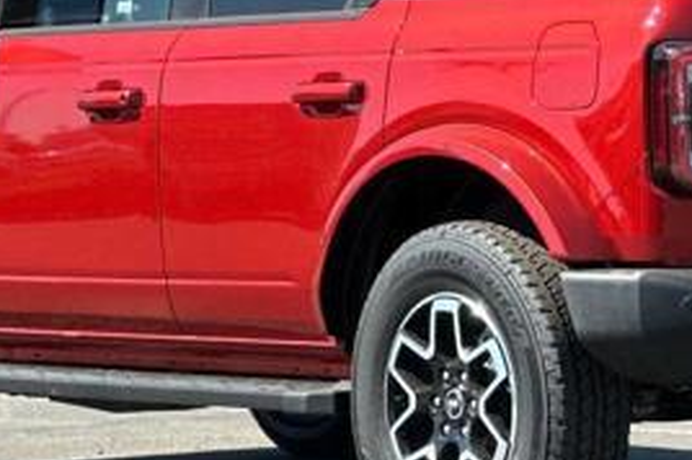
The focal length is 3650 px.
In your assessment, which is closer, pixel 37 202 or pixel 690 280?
pixel 690 280

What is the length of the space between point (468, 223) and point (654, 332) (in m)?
0.71

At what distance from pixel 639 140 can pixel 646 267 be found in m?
0.28

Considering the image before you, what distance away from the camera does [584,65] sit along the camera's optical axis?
7.98 meters

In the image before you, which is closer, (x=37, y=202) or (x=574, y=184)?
(x=574, y=184)

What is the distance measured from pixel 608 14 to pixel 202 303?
5.26 feet

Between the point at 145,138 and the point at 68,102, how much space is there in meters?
0.33

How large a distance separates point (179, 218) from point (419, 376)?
3.20 feet

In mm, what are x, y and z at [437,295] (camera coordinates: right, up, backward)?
(209, -150, -8334)

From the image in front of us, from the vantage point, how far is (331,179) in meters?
8.64

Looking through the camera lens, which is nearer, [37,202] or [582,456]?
[582,456]

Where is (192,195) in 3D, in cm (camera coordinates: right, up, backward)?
(-38, 9, -907)

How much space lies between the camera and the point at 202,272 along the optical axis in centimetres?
908

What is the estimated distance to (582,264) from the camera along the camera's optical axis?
26.5ft

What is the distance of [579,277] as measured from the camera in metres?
7.91

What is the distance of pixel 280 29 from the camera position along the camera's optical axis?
8.87 metres

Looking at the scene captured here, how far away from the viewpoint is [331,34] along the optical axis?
871cm

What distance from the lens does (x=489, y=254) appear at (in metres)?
8.14

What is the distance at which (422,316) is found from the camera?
27.5ft

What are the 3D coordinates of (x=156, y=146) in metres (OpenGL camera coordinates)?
(-0.47, 0.21, -9.15)

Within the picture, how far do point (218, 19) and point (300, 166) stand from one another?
0.58m
